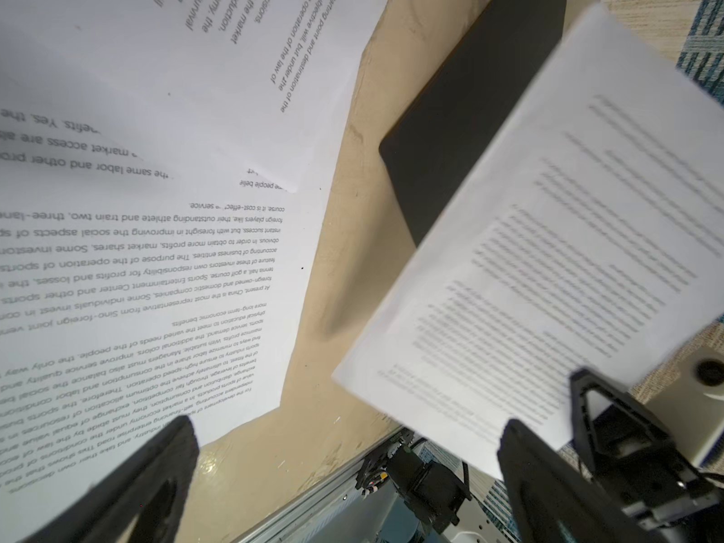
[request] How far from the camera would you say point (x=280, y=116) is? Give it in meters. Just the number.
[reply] 0.159
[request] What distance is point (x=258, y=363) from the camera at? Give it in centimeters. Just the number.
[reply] 22.9
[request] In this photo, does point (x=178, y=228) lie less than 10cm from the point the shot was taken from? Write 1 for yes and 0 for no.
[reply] 0
